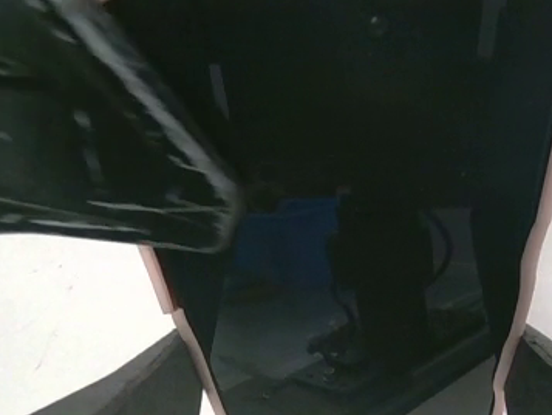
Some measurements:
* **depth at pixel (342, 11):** 8 cm.
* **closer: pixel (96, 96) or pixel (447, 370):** Pixel (96, 96).
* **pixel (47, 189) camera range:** 9 cm.
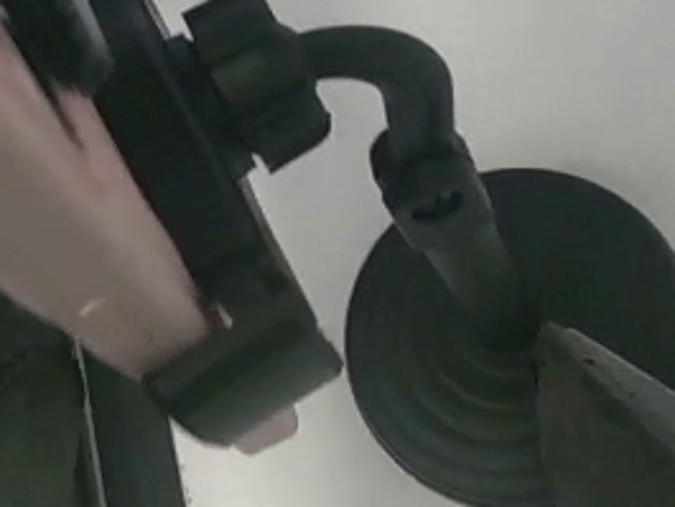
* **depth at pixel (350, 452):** 33 cm.
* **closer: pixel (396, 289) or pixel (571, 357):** Pixel (571, 357).
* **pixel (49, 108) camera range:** 10 cm.
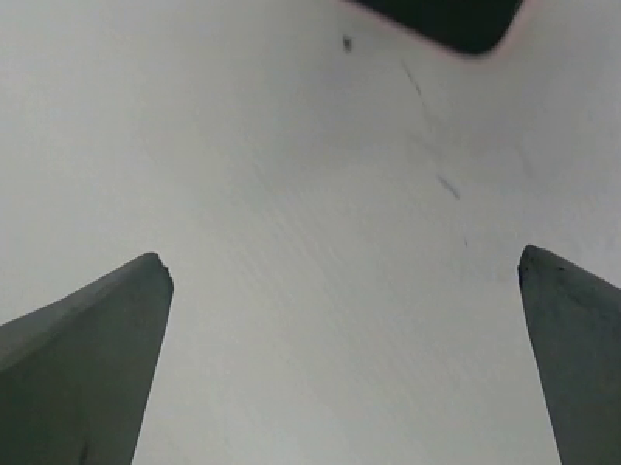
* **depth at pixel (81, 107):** 28 cm.
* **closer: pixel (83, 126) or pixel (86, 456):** Pixel (86, 456).
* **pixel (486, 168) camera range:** 22 cm.
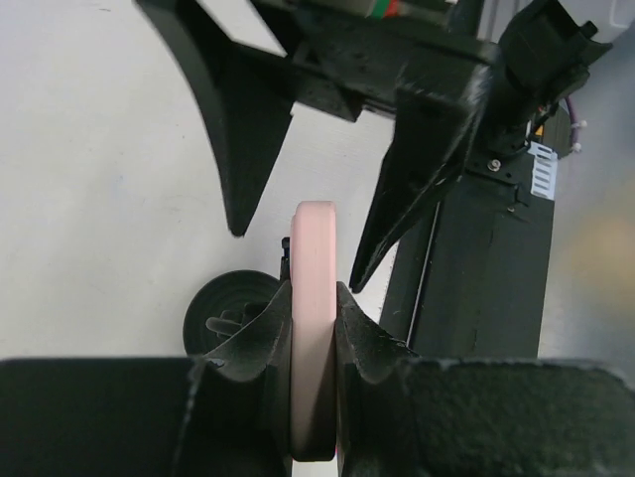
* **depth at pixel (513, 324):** 40 cm.
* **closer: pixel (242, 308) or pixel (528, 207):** Pixel (242, 308).
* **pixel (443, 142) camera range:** 13 cm.
